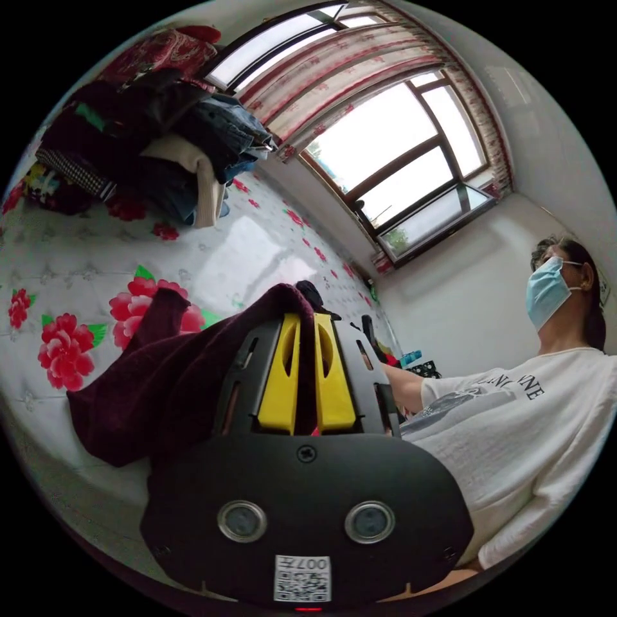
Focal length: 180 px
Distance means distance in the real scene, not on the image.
Straight-line distance, point (387, 342) to point (243, 185): 6ft.
Point (470, 308) lies at roughly 5ft from the camera.
Straight-line distance, point (402, 200) to point (343, 245): 4ft.
